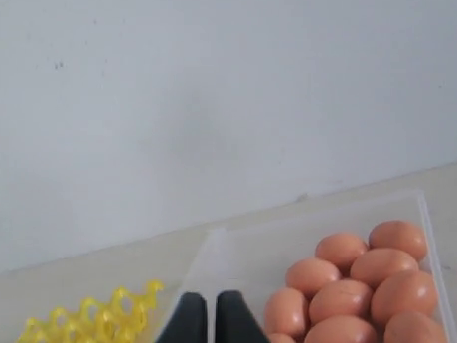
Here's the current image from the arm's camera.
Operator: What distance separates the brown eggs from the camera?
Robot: 39.6 cm
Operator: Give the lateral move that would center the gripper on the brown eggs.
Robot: right: 10.9 cm
